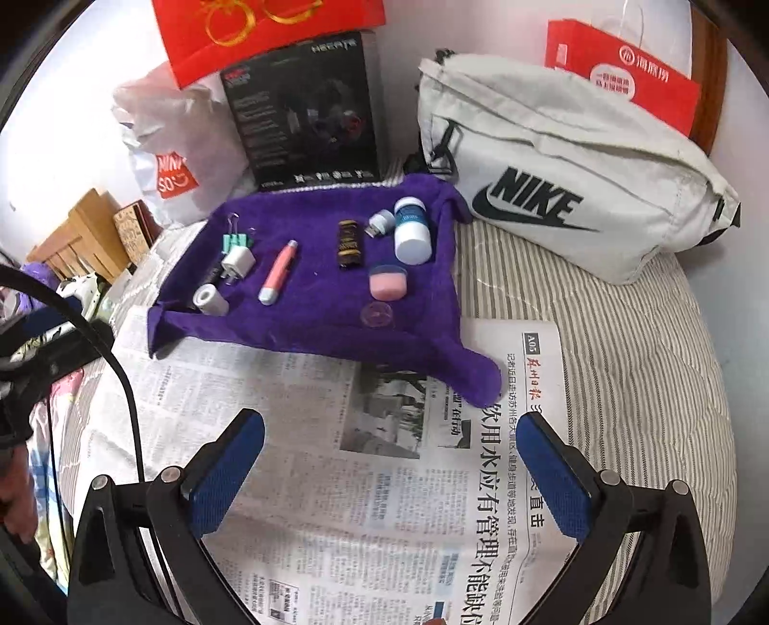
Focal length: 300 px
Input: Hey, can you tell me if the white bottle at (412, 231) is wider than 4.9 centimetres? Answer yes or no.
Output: no
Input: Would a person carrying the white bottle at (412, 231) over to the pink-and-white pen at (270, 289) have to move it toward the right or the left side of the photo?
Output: left
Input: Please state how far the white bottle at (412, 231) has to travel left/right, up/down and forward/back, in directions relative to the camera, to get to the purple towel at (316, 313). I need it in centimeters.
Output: left by 9.1, down by 7.9, forward by 0.1
